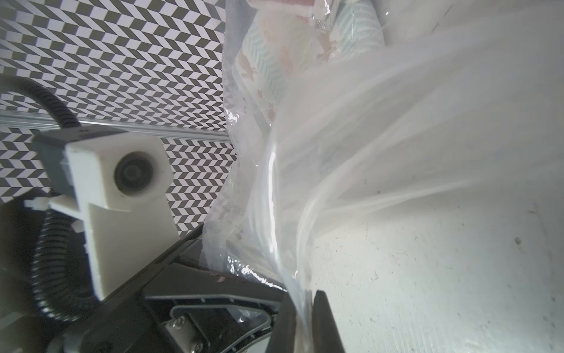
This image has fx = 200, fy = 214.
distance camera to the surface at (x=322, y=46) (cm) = 19.4
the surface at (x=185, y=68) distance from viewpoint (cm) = 53.5
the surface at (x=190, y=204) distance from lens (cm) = 77.3
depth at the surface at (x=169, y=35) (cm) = 44.4
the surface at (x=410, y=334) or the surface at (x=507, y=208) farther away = surface at (x=410, y=334)
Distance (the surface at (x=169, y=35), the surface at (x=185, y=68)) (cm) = 9.4
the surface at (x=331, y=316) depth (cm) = 7.1
